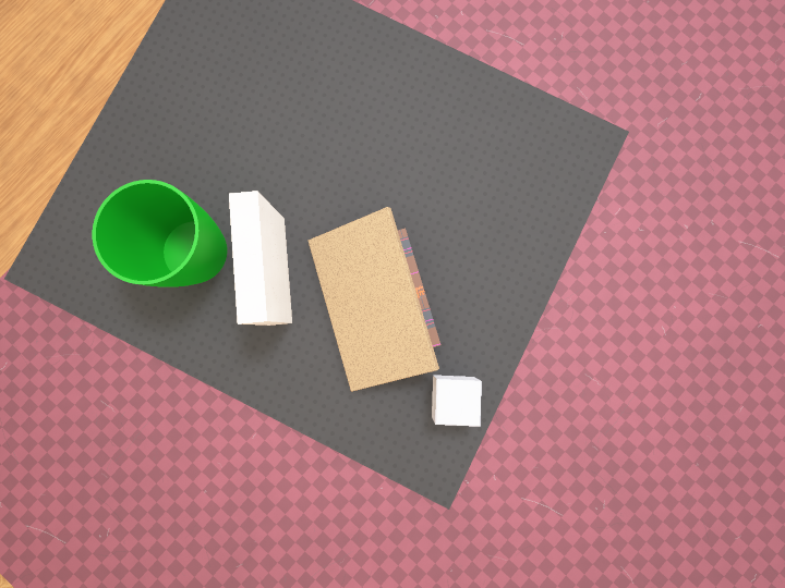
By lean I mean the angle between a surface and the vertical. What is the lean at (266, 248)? About 1 degree
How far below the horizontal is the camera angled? About 85 degrees
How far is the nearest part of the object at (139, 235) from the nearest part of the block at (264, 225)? About 2.2 cm
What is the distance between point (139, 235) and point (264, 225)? About 11.6 cm
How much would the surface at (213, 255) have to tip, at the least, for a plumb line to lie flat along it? About 6 degrees
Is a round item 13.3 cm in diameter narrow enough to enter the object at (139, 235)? No
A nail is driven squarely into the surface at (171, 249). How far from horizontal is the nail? About 90 degrees
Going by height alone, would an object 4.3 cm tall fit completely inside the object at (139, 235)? Yes
